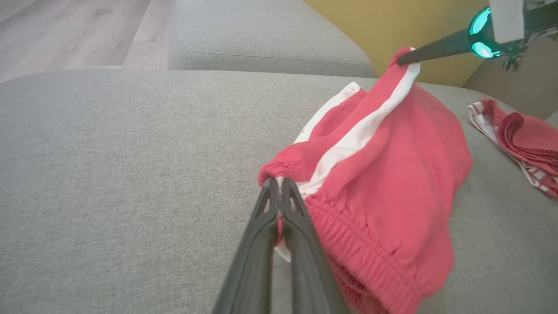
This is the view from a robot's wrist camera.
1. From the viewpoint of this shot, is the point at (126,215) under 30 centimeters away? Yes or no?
yes
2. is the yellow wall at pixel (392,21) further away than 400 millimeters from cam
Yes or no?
yes
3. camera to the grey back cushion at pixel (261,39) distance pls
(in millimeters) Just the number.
508
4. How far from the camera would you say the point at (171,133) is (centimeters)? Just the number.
21.4
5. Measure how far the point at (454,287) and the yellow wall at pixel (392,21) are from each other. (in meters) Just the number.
0.692
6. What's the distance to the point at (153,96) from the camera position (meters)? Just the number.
0.255
